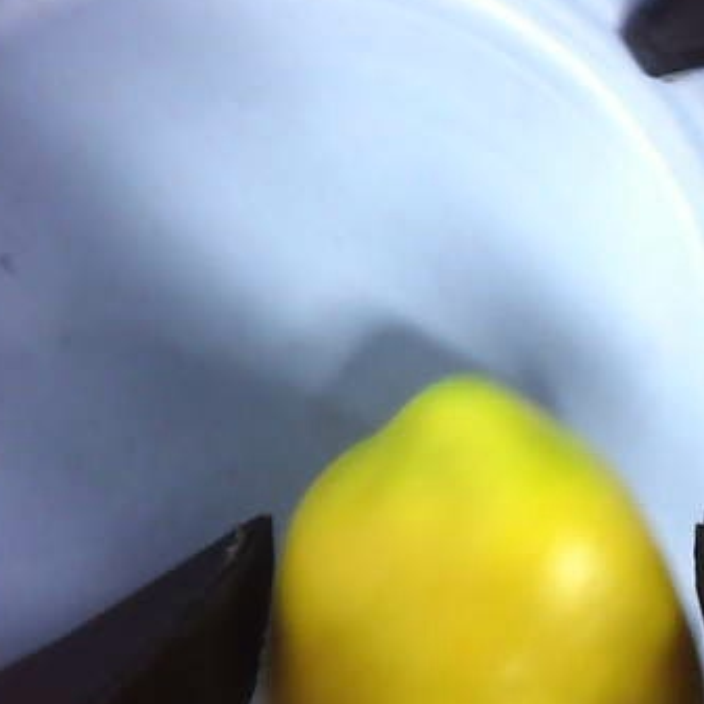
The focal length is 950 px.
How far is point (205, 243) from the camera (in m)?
0.176
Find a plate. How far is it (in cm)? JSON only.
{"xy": [180, 207], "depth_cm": 17.4}
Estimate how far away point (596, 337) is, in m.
0.195
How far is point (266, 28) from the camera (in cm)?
17.7
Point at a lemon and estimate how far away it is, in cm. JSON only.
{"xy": [483, 638], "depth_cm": 10.8}
